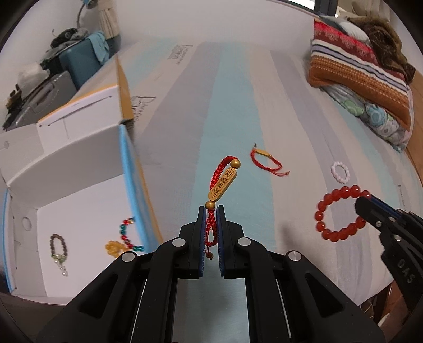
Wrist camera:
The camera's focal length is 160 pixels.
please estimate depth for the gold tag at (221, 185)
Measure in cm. Approximately 12.4cm.
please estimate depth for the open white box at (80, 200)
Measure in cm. Approximately 25.5cm.
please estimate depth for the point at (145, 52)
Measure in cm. Approximately 70.1cm.
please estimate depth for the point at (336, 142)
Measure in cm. Approximately 40.6cm.
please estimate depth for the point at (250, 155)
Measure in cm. Approximately 34.2cm.
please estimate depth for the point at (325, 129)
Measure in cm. Approximately 43.9cm.
